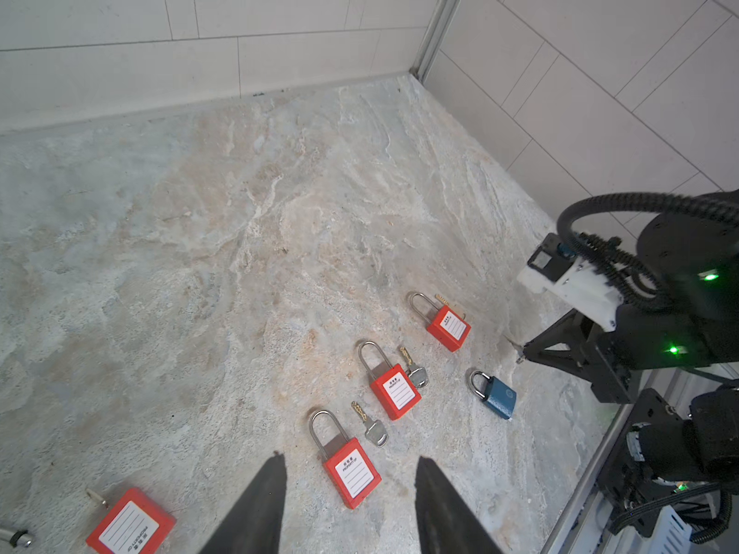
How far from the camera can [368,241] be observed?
0.468 m

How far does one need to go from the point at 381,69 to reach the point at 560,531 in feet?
2.723

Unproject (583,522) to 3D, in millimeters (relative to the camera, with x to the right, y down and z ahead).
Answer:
(248, 268, 365)

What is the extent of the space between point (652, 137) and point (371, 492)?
68.7 cm

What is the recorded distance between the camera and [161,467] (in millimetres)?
258

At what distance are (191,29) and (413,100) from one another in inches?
17.29

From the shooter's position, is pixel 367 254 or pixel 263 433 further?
pixel 367 254

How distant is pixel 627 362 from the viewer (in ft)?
0.964

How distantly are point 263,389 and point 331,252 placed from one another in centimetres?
19.4

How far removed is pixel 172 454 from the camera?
26.5cm

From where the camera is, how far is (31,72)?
36.0 centimetres

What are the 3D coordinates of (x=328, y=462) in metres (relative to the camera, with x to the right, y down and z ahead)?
(-0.040, 0.167, 0.288)

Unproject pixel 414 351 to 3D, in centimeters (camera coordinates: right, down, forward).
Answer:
(5.6, 9.2, 40.2)

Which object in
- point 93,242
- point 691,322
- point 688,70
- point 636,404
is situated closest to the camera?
point 691,322

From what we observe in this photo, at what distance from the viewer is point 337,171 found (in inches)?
20.50

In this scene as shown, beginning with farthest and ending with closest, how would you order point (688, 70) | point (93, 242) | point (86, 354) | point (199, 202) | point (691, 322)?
point (688, 70)
point (199, 202)
point (93, 242)
point (86, 354)
point (691, 322)

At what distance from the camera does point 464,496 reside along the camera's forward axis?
0.334m

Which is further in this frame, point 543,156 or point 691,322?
point 543,156

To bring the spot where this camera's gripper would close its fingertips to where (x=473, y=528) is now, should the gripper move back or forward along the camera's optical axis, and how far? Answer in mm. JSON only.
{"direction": "back", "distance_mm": 25}

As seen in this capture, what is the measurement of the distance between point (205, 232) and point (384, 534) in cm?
37.6

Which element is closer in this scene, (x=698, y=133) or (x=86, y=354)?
(x=86, y=354)

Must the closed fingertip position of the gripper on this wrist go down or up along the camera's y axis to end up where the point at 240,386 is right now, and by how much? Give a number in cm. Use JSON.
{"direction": "down", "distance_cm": 5.2}

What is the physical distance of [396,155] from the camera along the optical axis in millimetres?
593

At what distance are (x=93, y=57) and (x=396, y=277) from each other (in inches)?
18.85

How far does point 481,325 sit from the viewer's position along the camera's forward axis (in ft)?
1.514

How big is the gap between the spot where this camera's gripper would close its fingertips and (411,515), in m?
0.281

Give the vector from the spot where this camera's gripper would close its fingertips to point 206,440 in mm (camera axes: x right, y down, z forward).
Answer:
(-149, 90, 188)
